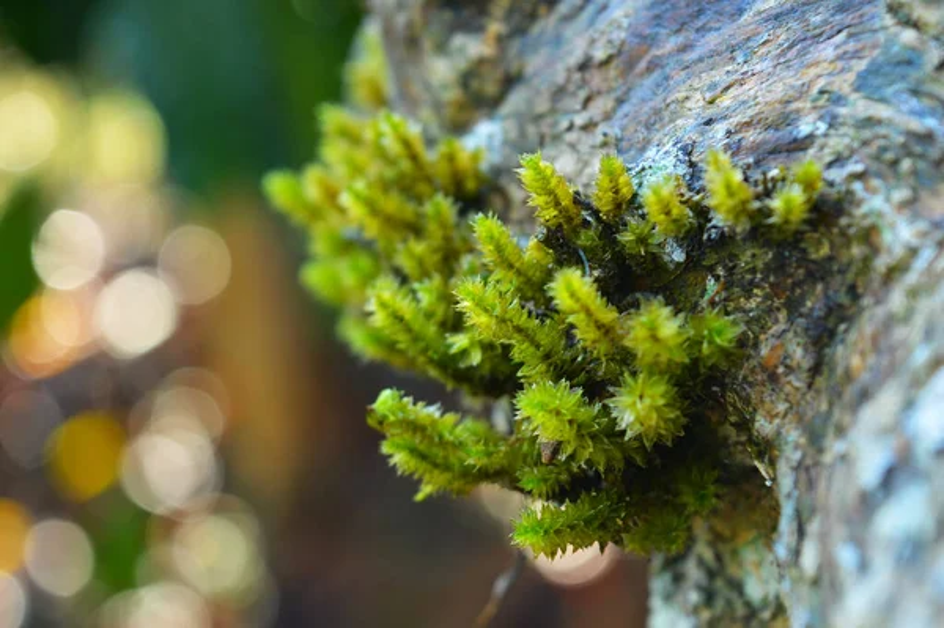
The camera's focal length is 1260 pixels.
Question: Find the distance between the moss clump and the camera.
Answer: 4.3 inches

Question: Where along the depth axis is point (801, 318), counting from the camera?
Answer: 4.2 inches

Question: Say whether point (620, 488) is located less than 2 inches from the camera that shot this. (Y/N)
Answer: N

Question: Guess how far point (856, 33) is from the lens.
Answer: 4.3 inches

Question: Guess how far point (691, 35) is from the lens.
Answer: 4.5 inches

Question: Tell me the distance between the moss clump at (534, 321) and point (691, 35).
Answer: 1.2 inches

